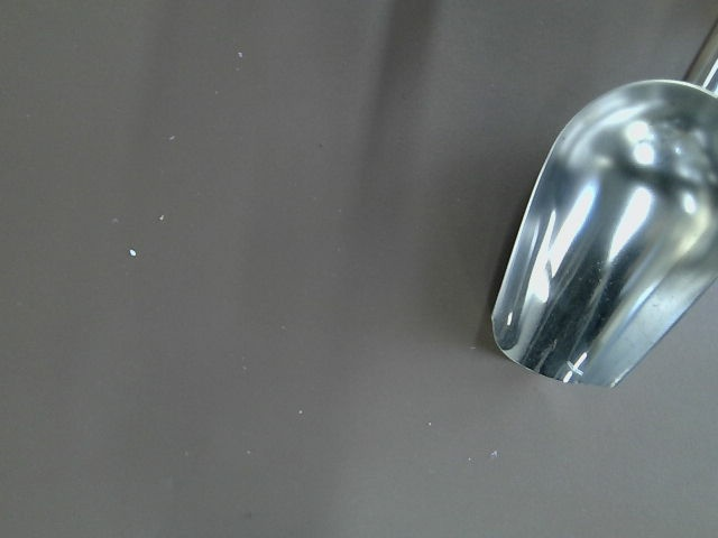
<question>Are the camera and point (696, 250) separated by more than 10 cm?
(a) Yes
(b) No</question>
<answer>(a) Yes</answer>
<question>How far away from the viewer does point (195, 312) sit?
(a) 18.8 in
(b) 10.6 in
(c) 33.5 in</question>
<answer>(b) 10.6 in</answer>
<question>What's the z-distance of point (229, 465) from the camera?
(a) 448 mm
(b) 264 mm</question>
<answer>(b) 264 mm</answer>
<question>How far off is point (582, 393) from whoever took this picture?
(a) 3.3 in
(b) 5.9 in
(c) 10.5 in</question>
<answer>(c) 10.5 in</answer>
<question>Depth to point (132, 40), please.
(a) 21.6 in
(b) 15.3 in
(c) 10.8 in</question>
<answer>(c) 10.8 in</answer>
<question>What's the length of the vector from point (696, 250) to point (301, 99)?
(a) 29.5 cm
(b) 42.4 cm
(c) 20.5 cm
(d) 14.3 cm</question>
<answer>(c) 20.5 cm</answer>
